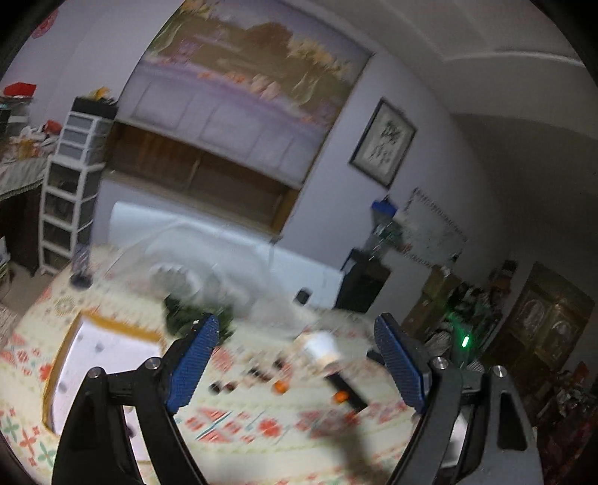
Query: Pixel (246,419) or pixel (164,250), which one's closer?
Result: Pixel (246,419).
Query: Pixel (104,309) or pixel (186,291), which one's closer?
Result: Pixel (104,309).
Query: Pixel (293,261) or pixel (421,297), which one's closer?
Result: Pixel (293,261).
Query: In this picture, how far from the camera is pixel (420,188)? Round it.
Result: 203 cm.
